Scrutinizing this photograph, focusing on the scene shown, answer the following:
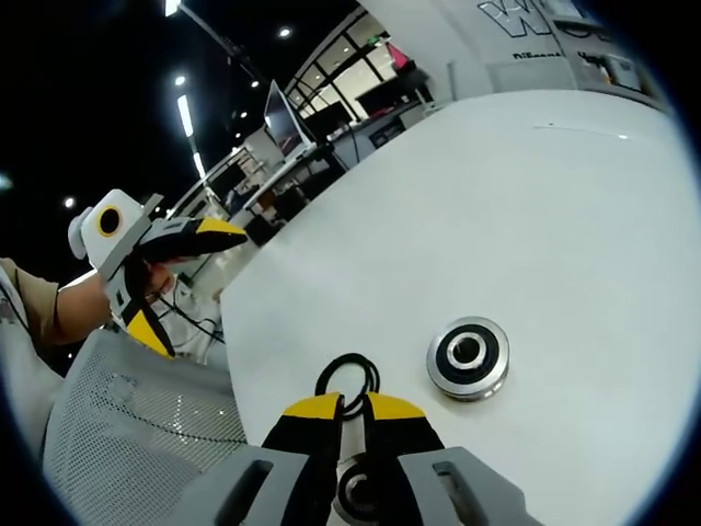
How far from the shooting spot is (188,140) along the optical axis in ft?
7.318

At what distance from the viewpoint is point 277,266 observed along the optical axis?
356mm

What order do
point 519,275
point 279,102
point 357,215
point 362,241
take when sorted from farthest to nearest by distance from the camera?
point 279,102 → point 357,215 → point 362,241 → point 519,275

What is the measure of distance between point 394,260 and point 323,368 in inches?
4.34

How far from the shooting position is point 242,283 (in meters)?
0.407

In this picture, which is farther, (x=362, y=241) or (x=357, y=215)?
(x=357, y=215)

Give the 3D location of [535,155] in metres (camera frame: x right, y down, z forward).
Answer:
(0.230, -0.156, 0.193)

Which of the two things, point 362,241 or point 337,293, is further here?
point 362,241

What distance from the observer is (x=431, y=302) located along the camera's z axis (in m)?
0.151

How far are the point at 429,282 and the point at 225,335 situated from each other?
0.953ft

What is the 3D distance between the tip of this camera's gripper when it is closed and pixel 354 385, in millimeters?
15

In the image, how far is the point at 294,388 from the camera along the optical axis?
0.162m

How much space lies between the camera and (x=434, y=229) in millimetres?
204

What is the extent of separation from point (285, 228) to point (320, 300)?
328mm

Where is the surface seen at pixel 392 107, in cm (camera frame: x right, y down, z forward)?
(35.9, -154.4, 166.0)

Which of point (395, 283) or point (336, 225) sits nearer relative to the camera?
point (395, 283)

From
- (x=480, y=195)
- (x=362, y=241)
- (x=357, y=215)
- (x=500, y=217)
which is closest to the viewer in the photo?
(x=500, y=217)

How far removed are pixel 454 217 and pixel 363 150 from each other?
171.2 centimetres

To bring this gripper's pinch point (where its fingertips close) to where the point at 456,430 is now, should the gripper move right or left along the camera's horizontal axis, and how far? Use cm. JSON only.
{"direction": "right", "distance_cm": 4.6}

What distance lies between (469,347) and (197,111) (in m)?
3.691

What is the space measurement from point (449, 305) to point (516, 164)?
0.210 metres

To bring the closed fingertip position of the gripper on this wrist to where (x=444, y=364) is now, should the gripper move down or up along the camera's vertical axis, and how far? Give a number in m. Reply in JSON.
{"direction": "up", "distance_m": 0.021}

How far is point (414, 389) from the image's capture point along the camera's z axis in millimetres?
115

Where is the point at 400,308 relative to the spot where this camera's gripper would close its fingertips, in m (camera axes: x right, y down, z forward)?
(0.030, -0.040, 0.038)

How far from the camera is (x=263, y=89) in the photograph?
260.2 centimetres

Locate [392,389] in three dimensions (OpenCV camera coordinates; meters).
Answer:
(0.023, 0.064, 0.122)

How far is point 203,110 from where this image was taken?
207.2 centimetres
